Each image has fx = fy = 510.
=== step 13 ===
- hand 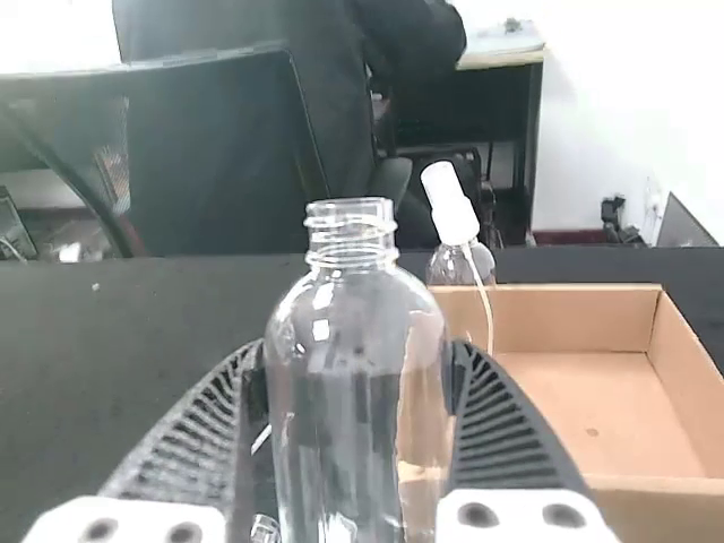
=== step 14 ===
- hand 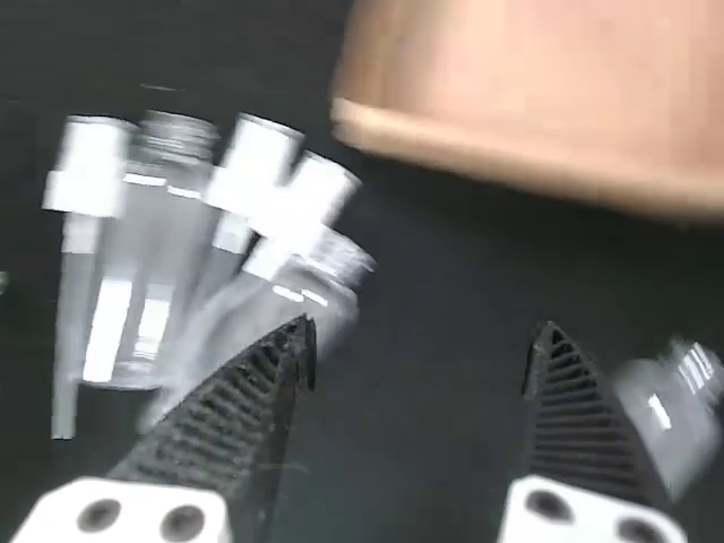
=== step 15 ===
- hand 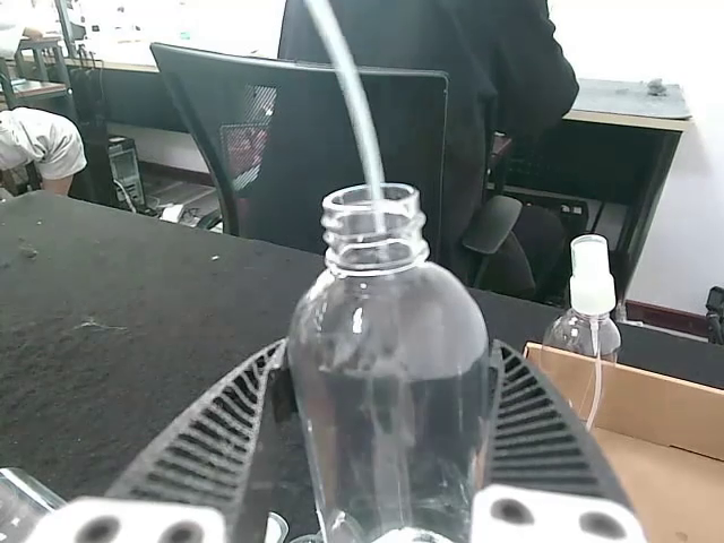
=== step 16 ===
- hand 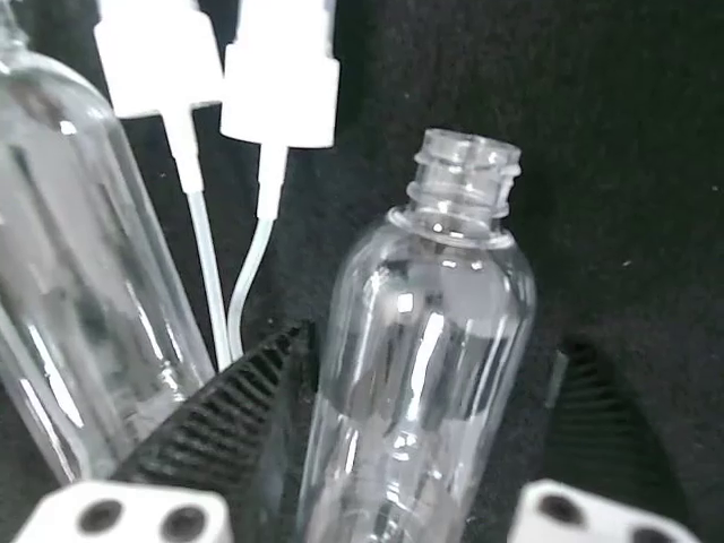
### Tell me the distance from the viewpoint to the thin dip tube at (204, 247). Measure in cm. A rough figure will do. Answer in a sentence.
The z-distance from the camera to the thin dip tube at (204, 247) is 13cm.

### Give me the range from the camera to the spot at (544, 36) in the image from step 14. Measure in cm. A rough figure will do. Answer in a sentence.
Along the camera's viewing axis, the spot at (544, 36) in the image from step 14 is 22cm out.

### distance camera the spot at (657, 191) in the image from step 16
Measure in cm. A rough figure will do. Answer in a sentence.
Relative to the camera, the spot at (657, 191) in the image from step 16 sits at a depth of 12cm.

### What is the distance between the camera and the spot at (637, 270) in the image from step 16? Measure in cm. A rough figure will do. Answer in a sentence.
From the lens, the spot at (637, 270) in the image from step 16 is about 12cm away.

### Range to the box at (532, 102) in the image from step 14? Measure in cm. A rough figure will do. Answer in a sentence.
The box at (532, 102) in the image from step 14 lies at roughly 23cm from the camera.

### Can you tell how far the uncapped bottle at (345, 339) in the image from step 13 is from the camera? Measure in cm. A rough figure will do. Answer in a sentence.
From the lens, the uncapped bottle at (345, 339) in the image from step 13 is about 11cm away.

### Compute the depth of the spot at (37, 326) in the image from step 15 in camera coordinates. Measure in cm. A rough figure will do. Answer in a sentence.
As far as I can tell, the spot at (37, 326) in the image from step 15 is 46cm from the camera.

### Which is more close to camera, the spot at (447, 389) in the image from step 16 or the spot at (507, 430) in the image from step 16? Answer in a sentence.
Between the spot at (447, 389) in the image from step 16 and the spot at (507, 430) in the image from step 16, the lens is nearest to the spot at (447, 389) in the image from step 16.

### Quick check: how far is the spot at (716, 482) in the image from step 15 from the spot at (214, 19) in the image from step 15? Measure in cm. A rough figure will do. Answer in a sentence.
The estimated distance from the spot at (214, 19) in the image from step 15 to the spot at (716, 482) in the image from step 15 is 227cm.

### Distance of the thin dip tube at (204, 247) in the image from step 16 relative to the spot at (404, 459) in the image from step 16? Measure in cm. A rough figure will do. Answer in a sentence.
Taking depth into account, the spot at (404, 459) in the image from step 16 and the thin dip tube at (204, 247) in the image from step 16 are 7cm apart.

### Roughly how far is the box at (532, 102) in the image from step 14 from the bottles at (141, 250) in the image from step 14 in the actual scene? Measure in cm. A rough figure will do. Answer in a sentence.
distance from the box at (532, 102) in the image from step 14 to the bottles at (141, 250) in the image from step 14 is roughly 18cm

